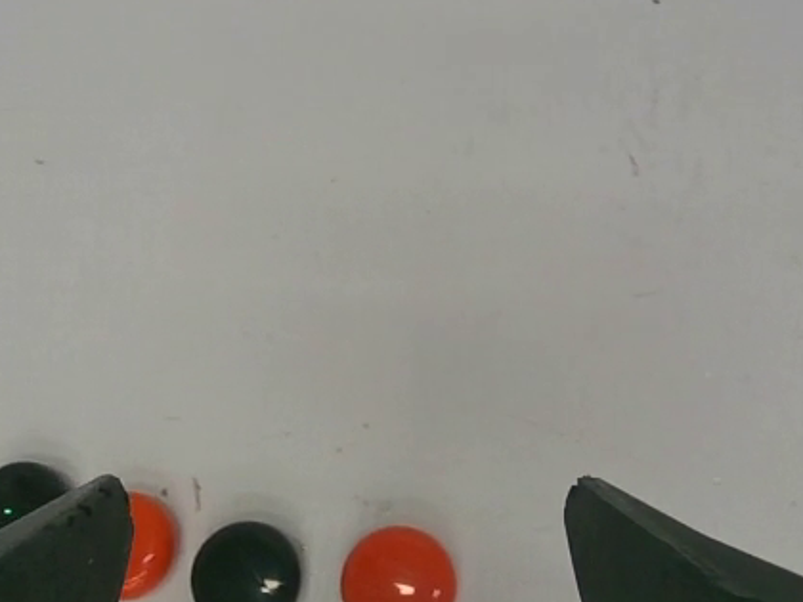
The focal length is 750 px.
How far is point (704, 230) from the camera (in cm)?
35.1
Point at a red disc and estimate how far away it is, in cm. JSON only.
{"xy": [398, 578], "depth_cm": 30.8}
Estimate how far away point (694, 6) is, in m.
0.39
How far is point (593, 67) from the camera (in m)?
0.38
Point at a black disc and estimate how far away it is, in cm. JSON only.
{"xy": [245, 568], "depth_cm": 31.9}
